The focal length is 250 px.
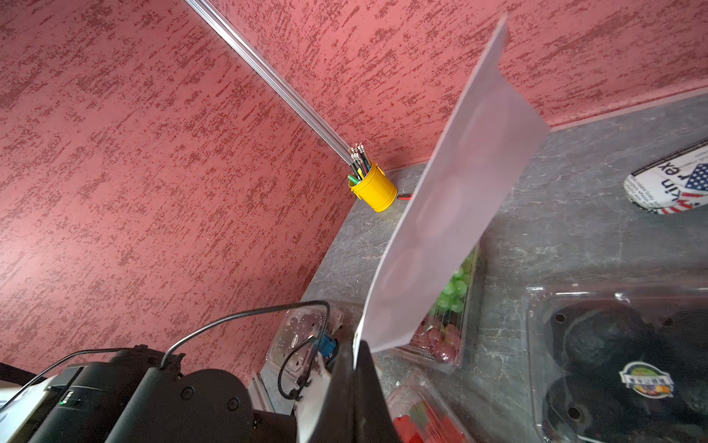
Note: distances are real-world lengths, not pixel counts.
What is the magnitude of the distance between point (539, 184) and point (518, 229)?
8.7 centimetres

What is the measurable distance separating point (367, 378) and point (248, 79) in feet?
2.87

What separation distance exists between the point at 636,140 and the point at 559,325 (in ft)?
0.99

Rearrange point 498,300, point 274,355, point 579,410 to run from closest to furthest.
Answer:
point 579,410
point 498,300
point 274,355

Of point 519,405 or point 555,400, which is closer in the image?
point 555,400

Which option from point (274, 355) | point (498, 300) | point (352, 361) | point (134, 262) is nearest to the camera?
point (352, 361)

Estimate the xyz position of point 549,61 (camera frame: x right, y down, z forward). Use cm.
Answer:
(32.6, -23.6, 40.5)

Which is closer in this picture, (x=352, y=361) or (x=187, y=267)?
(x=352, y=361)

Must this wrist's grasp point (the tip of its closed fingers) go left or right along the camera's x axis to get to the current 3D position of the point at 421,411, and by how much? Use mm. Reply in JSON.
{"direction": "right", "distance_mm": 90}

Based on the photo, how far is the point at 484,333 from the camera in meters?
0.36

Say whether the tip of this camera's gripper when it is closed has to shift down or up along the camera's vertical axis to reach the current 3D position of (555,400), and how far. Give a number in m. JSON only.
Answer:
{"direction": "down", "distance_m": 0.093}

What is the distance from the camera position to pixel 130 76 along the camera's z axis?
2.025 feet

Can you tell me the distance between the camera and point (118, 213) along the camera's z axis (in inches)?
23.62

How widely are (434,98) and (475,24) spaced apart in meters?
0.16

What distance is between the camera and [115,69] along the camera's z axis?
1.979 ft

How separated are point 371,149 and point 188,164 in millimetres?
552

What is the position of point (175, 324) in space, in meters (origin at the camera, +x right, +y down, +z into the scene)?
(-0.460, 0.264, 0.656)

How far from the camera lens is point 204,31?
703 mm

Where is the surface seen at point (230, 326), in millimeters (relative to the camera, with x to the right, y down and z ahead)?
(-348, 296, 725)

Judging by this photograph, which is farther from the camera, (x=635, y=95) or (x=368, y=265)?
(x=368, y=265)

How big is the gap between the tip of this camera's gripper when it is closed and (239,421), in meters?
0.11

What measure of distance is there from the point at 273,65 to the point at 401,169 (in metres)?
0.49

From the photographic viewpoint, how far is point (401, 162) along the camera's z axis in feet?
2.73

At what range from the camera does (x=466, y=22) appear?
1.367 ft

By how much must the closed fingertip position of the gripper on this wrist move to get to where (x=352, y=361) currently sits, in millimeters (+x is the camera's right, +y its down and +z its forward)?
(0, -5, -11)

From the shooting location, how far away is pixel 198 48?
696mm

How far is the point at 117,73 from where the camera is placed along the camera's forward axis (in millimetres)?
605
